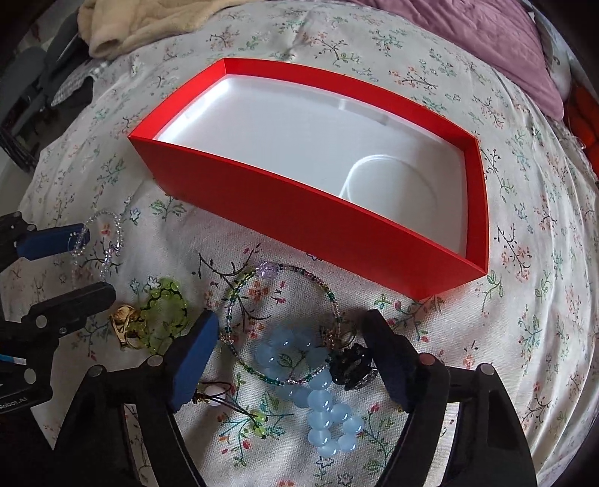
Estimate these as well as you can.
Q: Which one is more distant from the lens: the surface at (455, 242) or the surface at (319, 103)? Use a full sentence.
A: Between the surface at (455, 242) and the surface at (319, 103), the greater distance from the camera belongs to the surface at (319, 103).
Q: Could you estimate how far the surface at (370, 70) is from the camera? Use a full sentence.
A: The surface at (370, 70) has a depth from the camera of 0.184m.
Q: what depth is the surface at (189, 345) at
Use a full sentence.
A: The distance between the lens and the surface at (189, 345) is 0.078m.
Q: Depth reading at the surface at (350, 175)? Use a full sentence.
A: The distance between the lens and the surface at (350, 175) is 0.106m.
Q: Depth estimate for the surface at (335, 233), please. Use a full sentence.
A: The distance between the lens and the surface at (335, 233) is 0.092m.
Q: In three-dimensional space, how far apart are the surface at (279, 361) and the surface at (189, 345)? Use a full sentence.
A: Measured in 3D, the distance from the surface at (279, 361) to the surface at (189, 345) is 0.048m.
